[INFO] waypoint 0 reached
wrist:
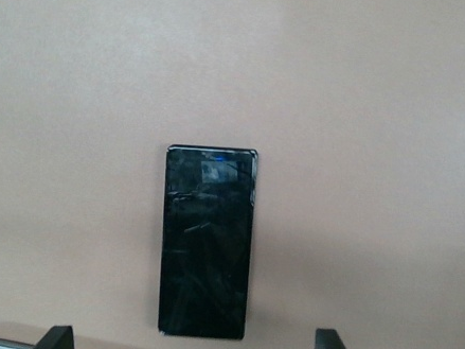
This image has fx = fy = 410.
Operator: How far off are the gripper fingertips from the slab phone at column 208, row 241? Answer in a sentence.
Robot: From the end effector fingertips to the slab phone at column 208, row 241 it is 0.17 m.
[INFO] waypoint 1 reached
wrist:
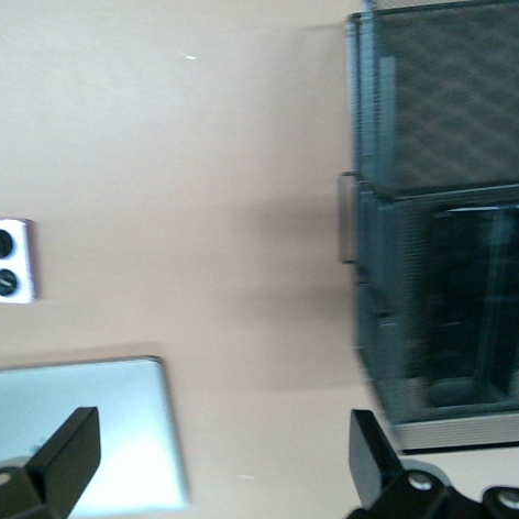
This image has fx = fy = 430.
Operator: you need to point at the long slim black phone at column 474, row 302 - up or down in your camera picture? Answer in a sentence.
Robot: In image space, the end effector points at the long slim black phone at column 474, row 302 after moving up.
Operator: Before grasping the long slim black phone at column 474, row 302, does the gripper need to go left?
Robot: no
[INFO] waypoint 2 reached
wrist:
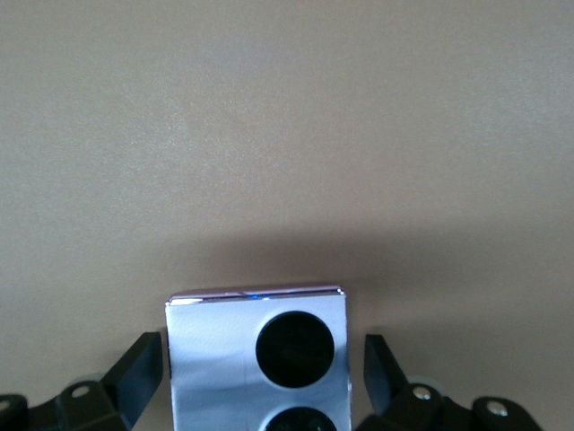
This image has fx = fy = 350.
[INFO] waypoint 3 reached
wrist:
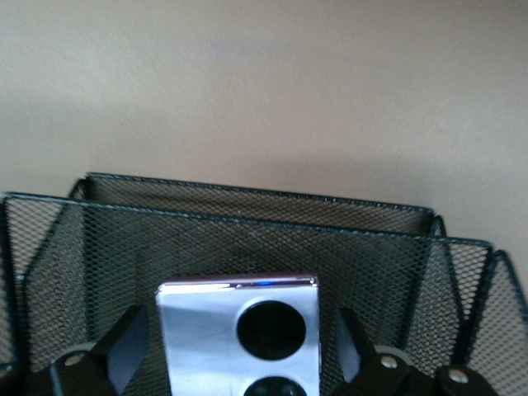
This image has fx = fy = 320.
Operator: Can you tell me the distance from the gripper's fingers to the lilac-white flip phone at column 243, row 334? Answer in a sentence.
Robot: The distance from the fingertips to the lilac-white flip phone at column 243, row 334 is 0.02 m.
